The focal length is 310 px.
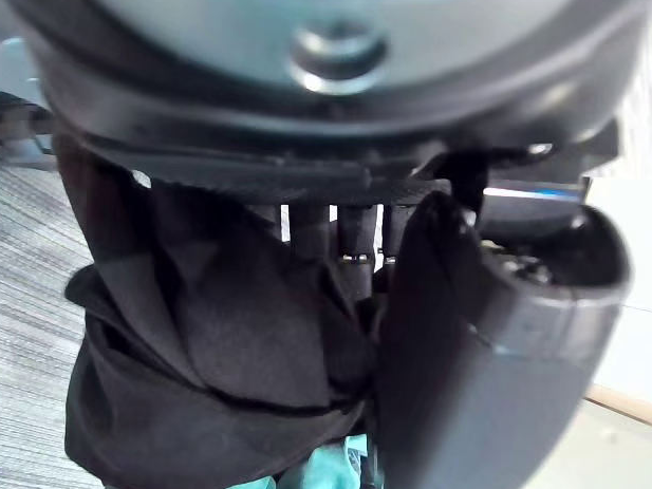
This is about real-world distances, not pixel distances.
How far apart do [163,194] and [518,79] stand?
0.074 m

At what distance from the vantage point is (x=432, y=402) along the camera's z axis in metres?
0.050

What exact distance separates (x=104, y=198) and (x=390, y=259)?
9.8 centimetres

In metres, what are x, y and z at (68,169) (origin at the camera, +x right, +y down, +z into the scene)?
(-0.057, -0.017, 0.073)

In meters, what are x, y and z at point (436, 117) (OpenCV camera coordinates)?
(0.016, -0.018, 0.046)

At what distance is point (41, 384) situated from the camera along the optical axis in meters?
0.555

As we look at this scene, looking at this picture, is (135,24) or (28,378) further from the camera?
(28,378)

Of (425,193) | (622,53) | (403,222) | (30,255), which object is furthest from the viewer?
(30,255)

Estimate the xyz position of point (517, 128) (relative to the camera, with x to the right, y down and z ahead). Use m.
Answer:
(0.028, -0.017, 0.046)

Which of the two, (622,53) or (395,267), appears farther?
(395,267)

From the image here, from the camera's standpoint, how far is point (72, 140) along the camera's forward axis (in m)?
0.071

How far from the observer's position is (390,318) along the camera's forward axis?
0.068 metres

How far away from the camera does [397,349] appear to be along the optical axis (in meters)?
0.063

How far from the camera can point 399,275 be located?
2.64 inches

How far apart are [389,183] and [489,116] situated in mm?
22

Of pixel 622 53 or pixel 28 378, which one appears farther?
pixel 28 378

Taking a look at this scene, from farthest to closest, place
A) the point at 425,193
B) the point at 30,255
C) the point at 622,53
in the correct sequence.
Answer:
the point at 30,255 > the point at 425,193 > the point at 622,53

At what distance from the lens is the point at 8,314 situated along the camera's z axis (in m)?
0.513

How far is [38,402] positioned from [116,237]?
0.722m

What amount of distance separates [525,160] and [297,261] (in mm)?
57

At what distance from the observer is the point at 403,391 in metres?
0.059

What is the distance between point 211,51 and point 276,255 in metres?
0.051

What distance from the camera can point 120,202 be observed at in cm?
7.6
